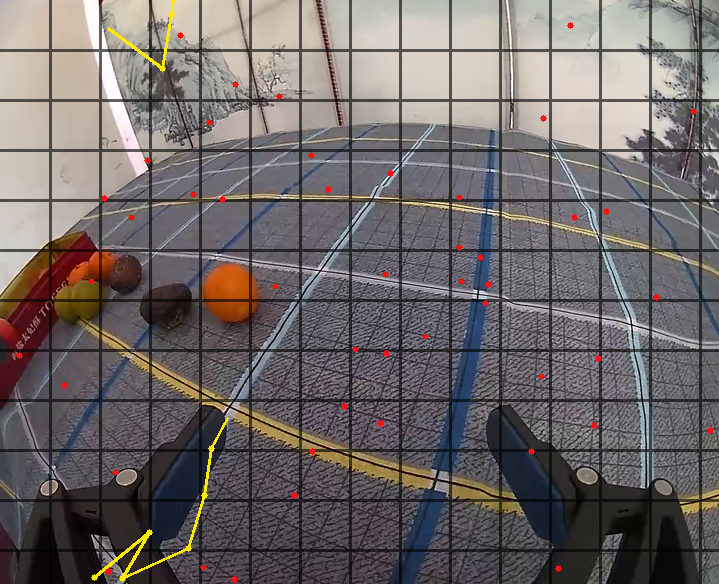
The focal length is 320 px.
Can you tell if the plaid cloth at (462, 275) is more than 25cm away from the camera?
no
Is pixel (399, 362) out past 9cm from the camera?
yes
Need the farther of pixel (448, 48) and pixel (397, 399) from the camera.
Pixel (448, 48).
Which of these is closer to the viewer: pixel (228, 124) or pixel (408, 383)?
That would be pixel (408, 383).
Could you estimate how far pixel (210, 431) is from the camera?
About 8.8cm.
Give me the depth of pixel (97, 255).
Roughly 25.0cm from the viewpoint.
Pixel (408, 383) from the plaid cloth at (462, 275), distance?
~8.4cm
